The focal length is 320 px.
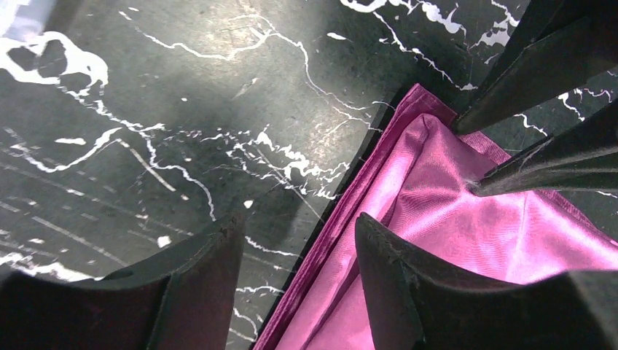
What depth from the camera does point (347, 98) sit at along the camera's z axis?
6.98 inches

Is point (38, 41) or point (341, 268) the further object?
point (341, 268)

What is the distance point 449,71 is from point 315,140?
9.5 centimetres

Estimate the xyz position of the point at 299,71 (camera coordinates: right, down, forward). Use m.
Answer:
(-0.002, -0.056, 0.167)

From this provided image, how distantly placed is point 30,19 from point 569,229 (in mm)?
337

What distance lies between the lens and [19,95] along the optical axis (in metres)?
0.13

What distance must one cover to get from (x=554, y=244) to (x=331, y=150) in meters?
0.18

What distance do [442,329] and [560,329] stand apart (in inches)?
0.98

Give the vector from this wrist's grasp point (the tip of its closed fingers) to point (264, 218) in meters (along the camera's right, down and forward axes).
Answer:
(-0.020, 0.005, 0.031)

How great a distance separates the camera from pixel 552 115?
0.22m

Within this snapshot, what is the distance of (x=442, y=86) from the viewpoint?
19.3cm

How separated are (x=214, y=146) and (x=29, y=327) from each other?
0.13 metres

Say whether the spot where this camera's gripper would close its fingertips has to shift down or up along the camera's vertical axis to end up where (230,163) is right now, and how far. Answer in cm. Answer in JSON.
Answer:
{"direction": "up", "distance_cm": 2.5}

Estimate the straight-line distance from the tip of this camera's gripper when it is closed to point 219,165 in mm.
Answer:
51

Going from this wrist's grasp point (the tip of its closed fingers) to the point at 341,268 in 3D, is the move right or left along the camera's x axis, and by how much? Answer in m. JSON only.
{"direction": "right", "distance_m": 0.025}

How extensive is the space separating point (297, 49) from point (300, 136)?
45 mm

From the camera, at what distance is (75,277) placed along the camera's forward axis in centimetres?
15.8

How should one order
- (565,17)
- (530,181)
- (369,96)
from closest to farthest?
1. (565,17)
2. (530,181)
3. (369,96)

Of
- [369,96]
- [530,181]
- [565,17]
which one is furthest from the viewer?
[369,96]

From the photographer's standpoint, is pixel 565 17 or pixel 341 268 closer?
pixel 565 17

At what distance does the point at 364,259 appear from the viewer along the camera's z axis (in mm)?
125

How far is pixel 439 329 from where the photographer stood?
5.8 centimetres

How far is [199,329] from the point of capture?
0.09 metres

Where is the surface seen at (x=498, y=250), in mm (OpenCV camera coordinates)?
(128, 47, 205)

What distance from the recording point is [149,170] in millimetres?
157

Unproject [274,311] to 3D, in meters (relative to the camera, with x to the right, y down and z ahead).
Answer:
(-0.018, 0.083, 0.195)

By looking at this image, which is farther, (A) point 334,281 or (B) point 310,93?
(A) point 334,281
